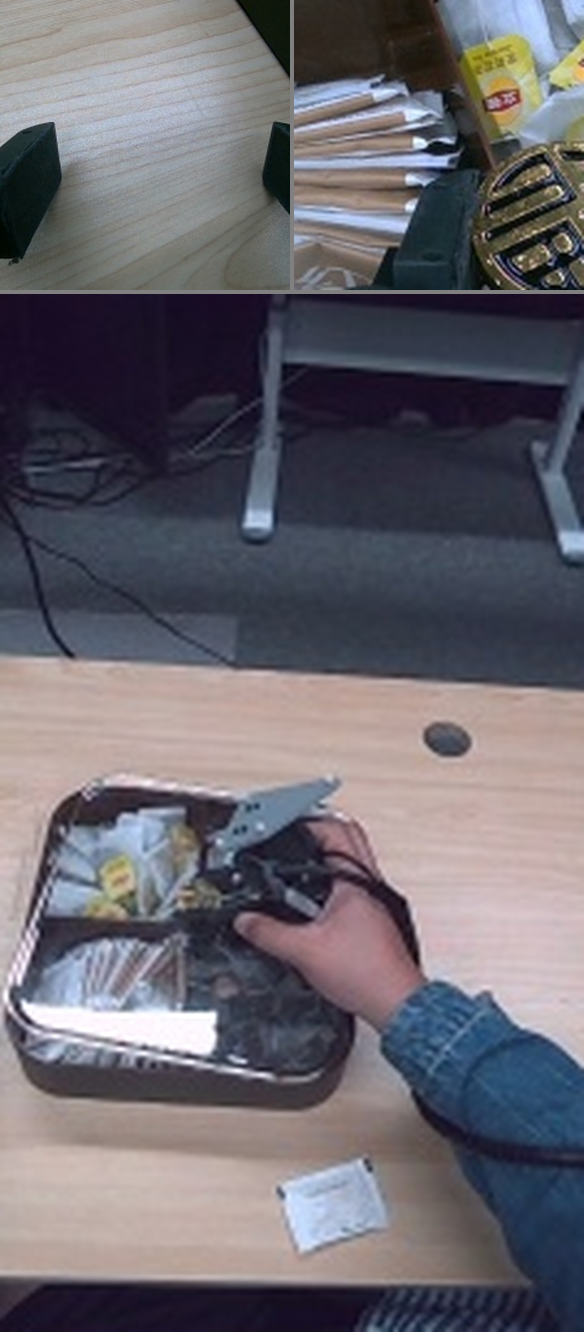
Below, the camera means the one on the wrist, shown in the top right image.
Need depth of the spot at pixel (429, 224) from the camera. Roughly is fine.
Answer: 3 inches
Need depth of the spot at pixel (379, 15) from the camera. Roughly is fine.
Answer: 8 inches
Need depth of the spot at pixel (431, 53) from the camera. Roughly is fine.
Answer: 8 inches
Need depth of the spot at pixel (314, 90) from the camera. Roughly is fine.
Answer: 7 inches
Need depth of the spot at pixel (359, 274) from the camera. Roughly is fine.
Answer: 5 inches
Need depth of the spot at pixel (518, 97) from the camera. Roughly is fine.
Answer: 7 inches
